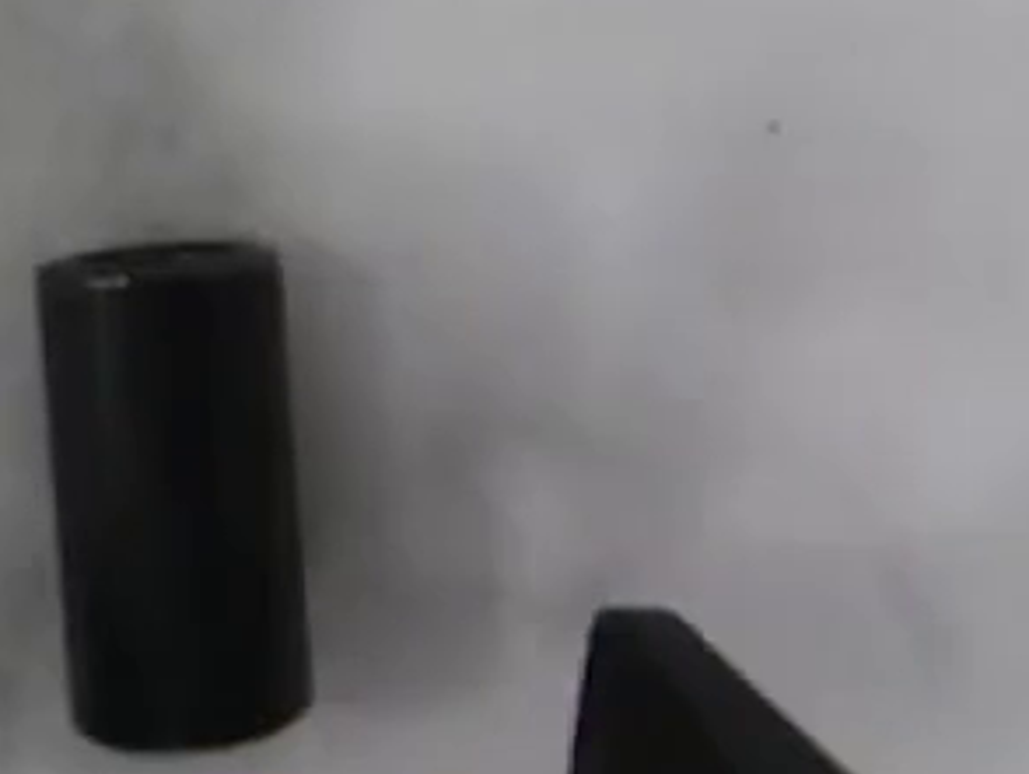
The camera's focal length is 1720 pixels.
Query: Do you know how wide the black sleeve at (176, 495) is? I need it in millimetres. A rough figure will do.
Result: 17 mm
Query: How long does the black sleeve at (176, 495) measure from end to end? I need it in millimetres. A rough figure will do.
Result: 35 mm
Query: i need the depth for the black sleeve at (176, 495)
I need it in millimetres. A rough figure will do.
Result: 118 mm
